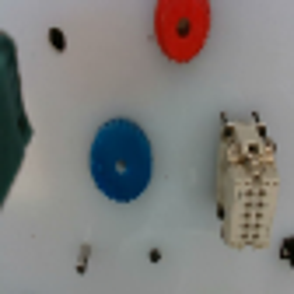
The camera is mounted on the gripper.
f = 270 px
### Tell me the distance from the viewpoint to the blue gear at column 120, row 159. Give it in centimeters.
30.1 cm.

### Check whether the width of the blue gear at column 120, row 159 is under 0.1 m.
Yes

